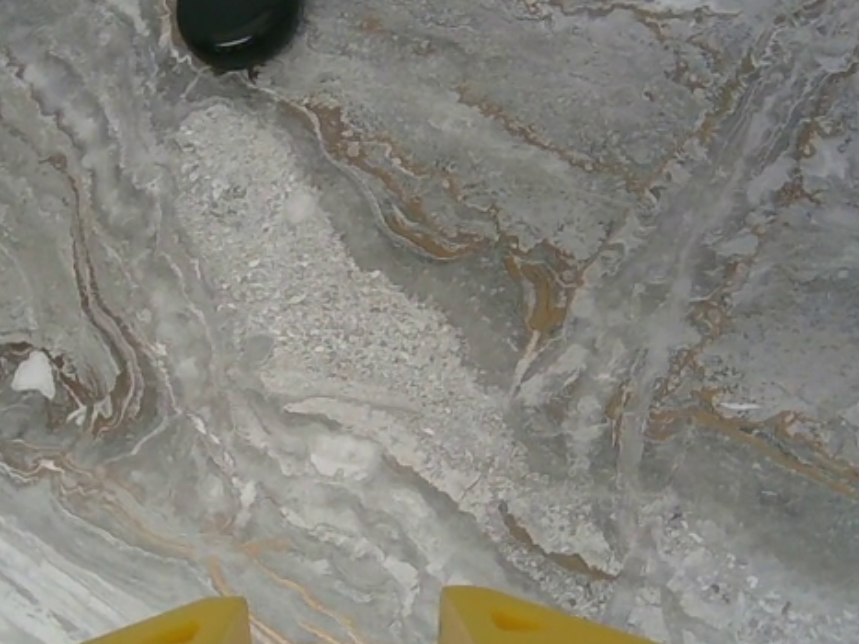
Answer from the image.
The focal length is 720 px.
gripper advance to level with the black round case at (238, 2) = 9.0 in
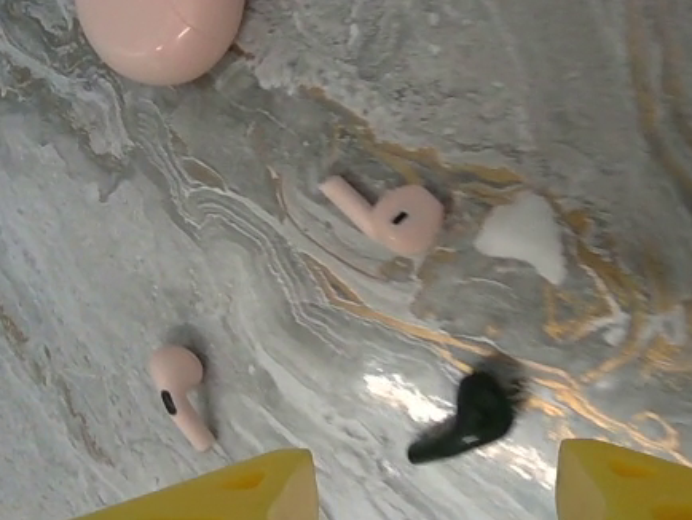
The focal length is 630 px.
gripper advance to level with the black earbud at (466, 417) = 1.6 in
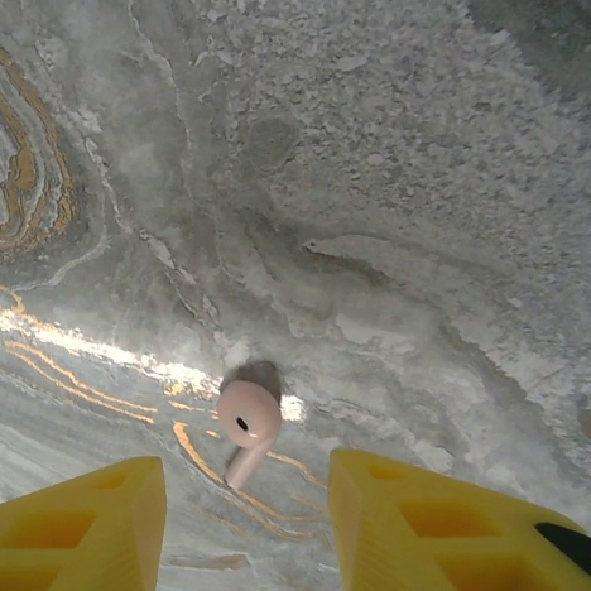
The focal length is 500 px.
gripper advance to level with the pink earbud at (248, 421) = 1.1 in
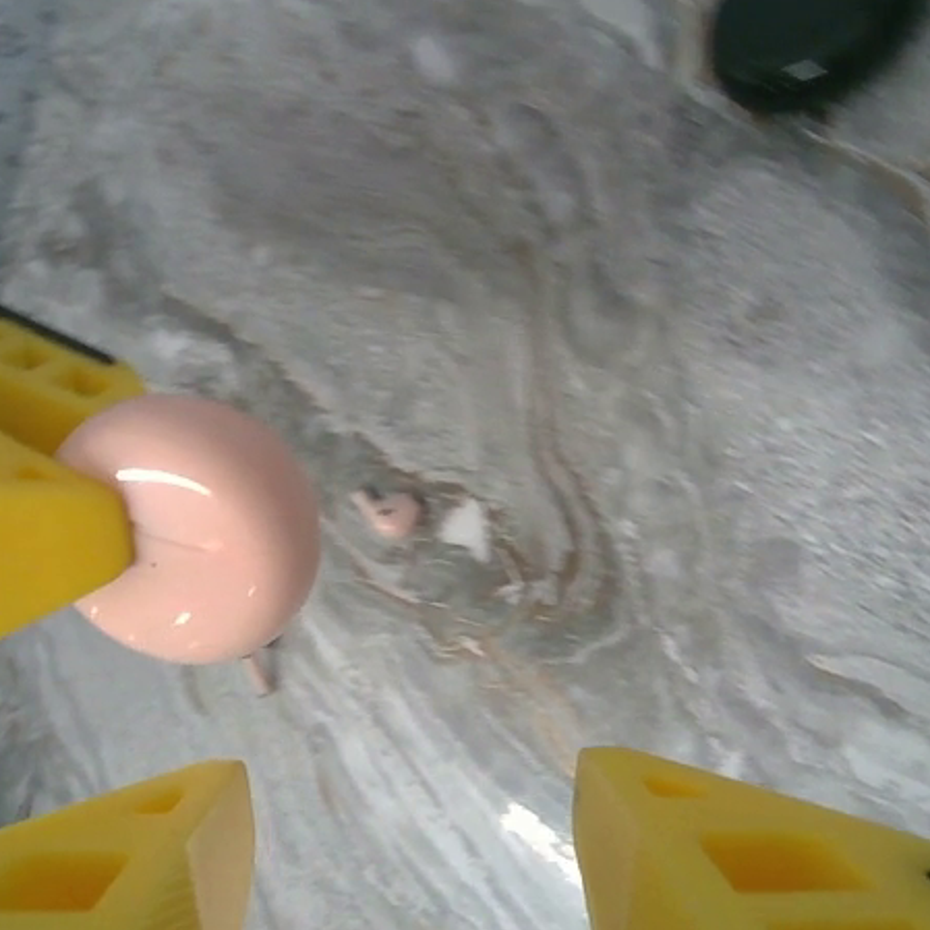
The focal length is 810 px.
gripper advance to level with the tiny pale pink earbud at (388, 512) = 7.0 in
